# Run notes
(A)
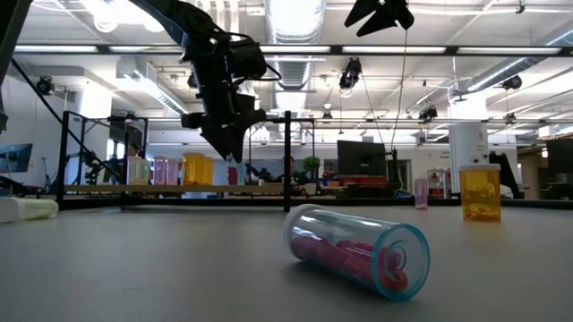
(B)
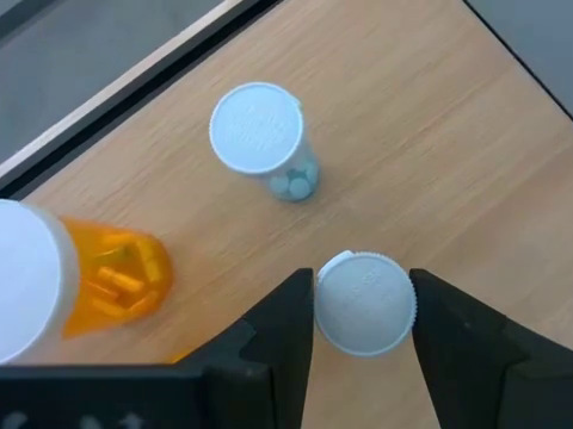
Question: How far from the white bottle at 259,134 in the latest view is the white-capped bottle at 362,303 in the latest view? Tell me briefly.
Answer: Approximately 5.2 cm.

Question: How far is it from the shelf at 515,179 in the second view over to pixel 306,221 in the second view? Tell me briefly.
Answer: Estimated: 8.7 cm.

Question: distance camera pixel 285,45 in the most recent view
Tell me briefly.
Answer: About 17.3 cm from the camera.

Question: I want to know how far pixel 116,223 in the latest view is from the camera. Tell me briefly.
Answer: Approximately 17.7 cm.

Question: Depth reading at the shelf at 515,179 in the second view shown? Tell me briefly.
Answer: Somewhere near 14.8 cm.

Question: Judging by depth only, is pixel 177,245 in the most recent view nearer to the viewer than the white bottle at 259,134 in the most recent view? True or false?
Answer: False.

